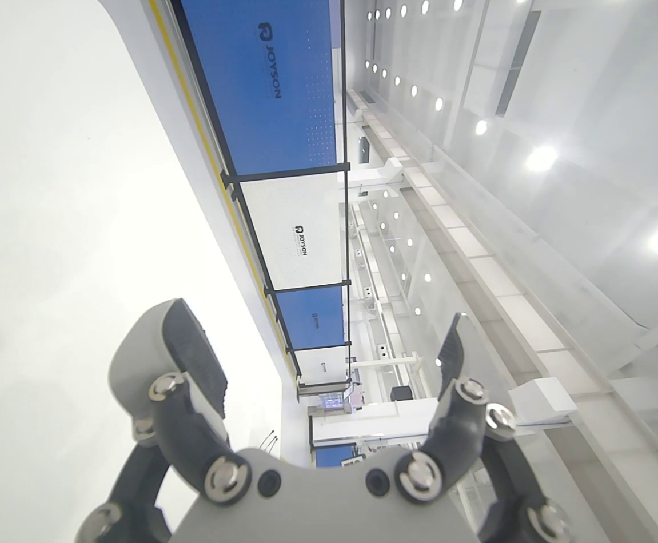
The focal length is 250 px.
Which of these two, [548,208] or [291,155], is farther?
[548,208]

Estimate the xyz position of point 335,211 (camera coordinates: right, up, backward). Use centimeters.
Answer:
(4.7, 45.8, -201.3)

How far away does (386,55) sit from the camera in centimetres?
569.6

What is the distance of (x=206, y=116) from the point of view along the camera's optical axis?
5.576 feet

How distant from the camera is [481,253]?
4028mm

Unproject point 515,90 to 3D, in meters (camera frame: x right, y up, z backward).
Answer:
(2.214, 2.147, -3.269)

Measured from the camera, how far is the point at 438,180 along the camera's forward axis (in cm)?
476.8

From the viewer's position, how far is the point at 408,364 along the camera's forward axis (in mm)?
4415

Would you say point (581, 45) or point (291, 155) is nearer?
point (291, 155)

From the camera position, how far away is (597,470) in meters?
2.537

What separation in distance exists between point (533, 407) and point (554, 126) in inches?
121.71

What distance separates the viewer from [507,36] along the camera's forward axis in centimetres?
328.4

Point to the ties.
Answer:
(268,438)

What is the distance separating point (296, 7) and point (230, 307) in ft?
5.600

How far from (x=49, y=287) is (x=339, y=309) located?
2354 millimetres

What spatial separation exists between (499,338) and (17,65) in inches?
181.82

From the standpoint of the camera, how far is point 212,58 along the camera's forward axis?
150.4cm
